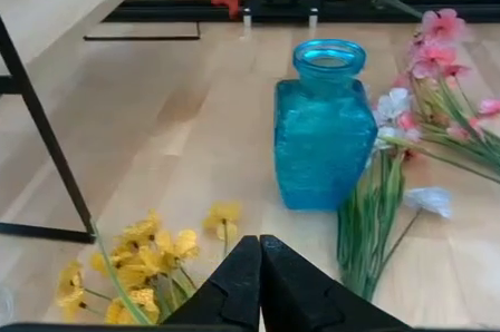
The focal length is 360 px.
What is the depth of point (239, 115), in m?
0.416
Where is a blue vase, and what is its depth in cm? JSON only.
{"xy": [326, 128], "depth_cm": 23.8}
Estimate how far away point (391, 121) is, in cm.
34.5
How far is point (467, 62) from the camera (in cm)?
46.4
